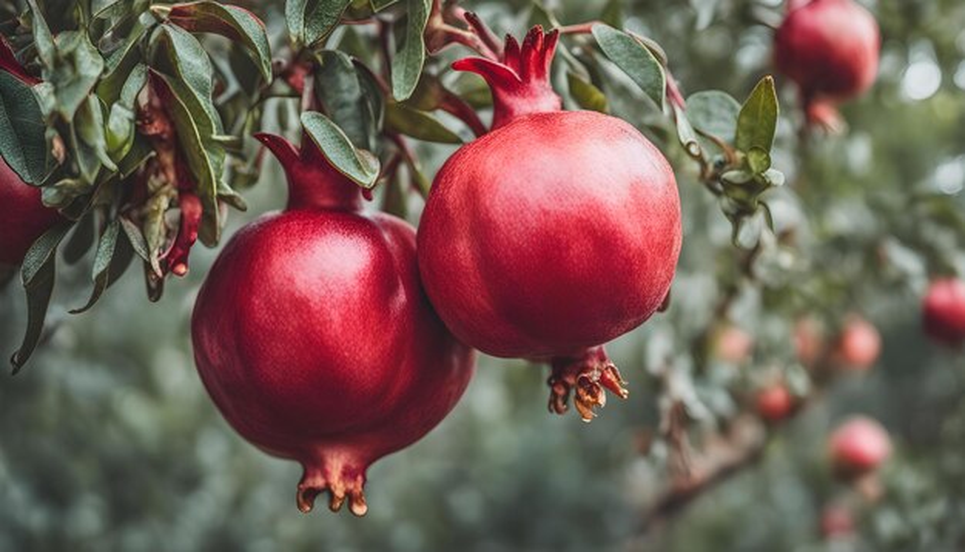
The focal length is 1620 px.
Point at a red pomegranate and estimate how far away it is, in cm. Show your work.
Pixel: (551, 230)
Opposite edges: (529, 33), (585, 418)
Apparent span = √((585 - 529)² + (418 - 33)²) = 389 px
Actual span ≈ 11.9 cm
Depth = focal length × actual span / apparent span = 1620 × 11.9 / 389 = 49.6 cm
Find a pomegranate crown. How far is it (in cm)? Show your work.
Pixel: (518, 76)
Opposite edges: (494, 128), (554, 31)
Apparent span = √((554 - 494)² + (128 - 31)²) = 114 px
Actual span ≈ 3.8 cm
Depth = focal length × actual span / apparent span = 1620 × 3.8 / 114 = 54.0 cm
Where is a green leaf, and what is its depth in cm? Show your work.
Pixel: (37, 289)
Opposite edges: (19, 370), (56, 225)
Apparent span = √((56 - 19)² + (370 - 225)²) = 150 px
Actual span ≈ 4.9 cm
Depth = focal length × actual span / apparent span = 1620 × 4.9 / 150 = 52.9 cm
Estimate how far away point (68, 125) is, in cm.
48.6
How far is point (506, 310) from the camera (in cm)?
49.7
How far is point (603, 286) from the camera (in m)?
0.489
